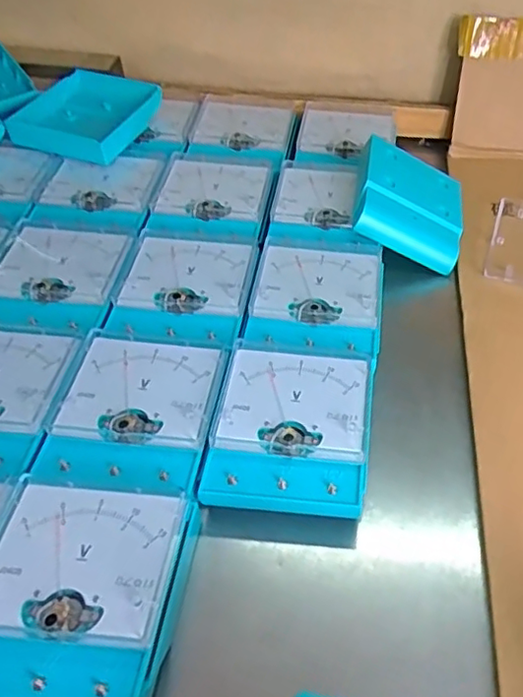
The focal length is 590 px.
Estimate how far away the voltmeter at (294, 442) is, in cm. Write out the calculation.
Opposite edges: (212, 431), (367, 446)
Actual span ≈ 10.5 cm
Apparent span = √((367 − 212)² + (446 − 431)²) = 156 px
Distance from the camera = focal length × actual span ÷ apparent span = 590 × 10.5 ÷ 156 = 39.7 cm
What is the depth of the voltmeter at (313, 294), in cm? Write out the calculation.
Opposite edges: (250, 301), (381, 300)
Actual span ≈ 10.5 cm
Apparent span = √((381 − 250)² + (301 − 300)²) = 131 px
Distance from the camera = focal length × actual span ÷ apparent span = 590 × 10.5 ÷ 131 = 47.3 cm
